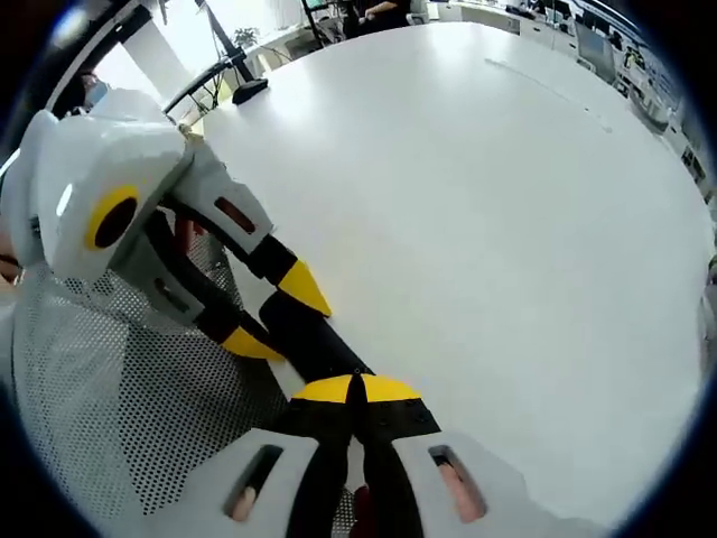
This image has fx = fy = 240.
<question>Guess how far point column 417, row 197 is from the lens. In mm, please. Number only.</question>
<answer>186</answer>
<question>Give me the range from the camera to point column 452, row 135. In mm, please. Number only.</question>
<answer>207</answer>
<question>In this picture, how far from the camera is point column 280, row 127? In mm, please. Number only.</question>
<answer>296</answer>
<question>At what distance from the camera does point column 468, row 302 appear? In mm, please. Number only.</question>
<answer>144</answer>
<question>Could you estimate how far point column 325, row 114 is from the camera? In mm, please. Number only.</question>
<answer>278</answer>
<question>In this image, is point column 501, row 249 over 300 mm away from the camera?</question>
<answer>No.</answer>
